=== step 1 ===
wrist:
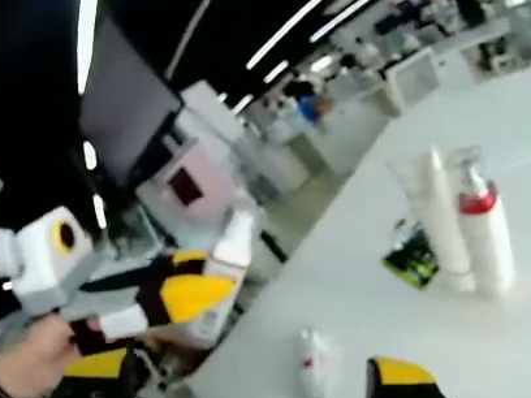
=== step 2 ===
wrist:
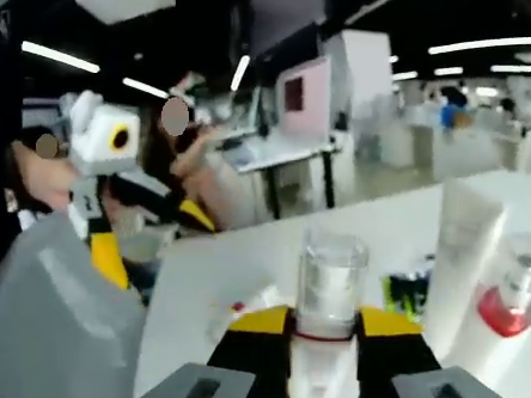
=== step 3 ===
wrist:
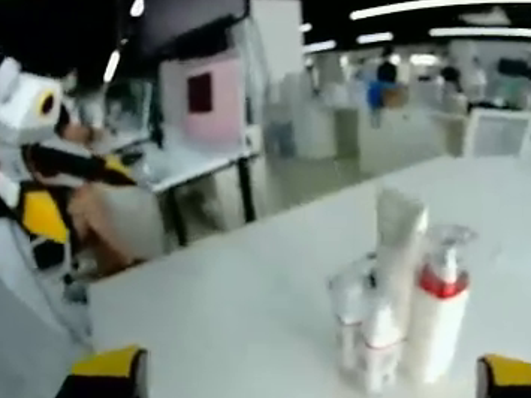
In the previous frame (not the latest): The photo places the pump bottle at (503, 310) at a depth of 8.4 cm.
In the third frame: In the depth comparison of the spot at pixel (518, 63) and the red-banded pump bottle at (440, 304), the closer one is the red-banded pump bottle at (440, 304).
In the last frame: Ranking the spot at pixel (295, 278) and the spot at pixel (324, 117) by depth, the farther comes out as the spot at pixel (324, 117).
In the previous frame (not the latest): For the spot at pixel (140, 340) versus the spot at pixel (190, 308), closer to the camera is the spot at pixel (140, 340).
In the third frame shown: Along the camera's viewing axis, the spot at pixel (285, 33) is 425.5 cm out.
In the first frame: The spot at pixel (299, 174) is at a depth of 389.9 cm.
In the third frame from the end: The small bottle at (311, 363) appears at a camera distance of 29.4 cm.
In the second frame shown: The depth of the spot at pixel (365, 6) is 291.5 cm.
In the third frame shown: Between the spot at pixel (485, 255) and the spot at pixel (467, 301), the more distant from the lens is the spot at pixel (485, 255).
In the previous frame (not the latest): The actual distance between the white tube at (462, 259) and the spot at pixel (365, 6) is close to 435.4 cm.
